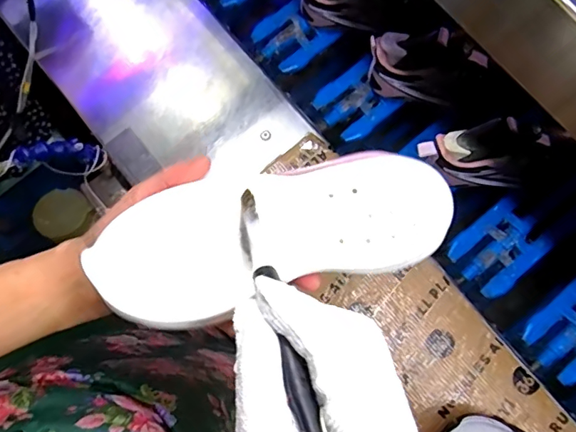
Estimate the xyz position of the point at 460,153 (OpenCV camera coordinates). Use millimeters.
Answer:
(200, -73, 568)

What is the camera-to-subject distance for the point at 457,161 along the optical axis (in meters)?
0.583

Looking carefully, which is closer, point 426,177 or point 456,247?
point 426,177

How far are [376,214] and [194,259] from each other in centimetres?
12.2

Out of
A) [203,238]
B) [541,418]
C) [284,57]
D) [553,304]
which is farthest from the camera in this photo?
[284,57]

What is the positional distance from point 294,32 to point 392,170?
0.423 metres

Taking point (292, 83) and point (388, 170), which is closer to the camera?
point (388, 170)

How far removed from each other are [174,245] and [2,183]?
0.714 metres

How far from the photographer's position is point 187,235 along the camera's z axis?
30.9cm

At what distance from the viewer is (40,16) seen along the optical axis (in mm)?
668

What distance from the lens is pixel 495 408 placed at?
1.883 feet

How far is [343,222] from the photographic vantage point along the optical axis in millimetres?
323

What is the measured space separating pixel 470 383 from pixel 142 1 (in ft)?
2.157

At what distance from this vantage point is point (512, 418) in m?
0.569

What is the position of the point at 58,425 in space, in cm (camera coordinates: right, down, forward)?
(-15.3, 14.0, 32.6)

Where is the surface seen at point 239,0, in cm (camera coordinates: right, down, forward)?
(-7.0, -31.4, 71.0)

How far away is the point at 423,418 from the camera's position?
0.579 meters

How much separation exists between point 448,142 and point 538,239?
192 mm

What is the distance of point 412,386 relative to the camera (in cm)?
58.4

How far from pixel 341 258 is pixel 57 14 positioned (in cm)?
58.8

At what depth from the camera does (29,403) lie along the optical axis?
1.157 ft

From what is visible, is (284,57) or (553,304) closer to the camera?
(553,304)

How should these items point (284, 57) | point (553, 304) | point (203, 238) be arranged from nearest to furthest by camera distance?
point (203, 238) < point (553, 304) < point (284, 57)
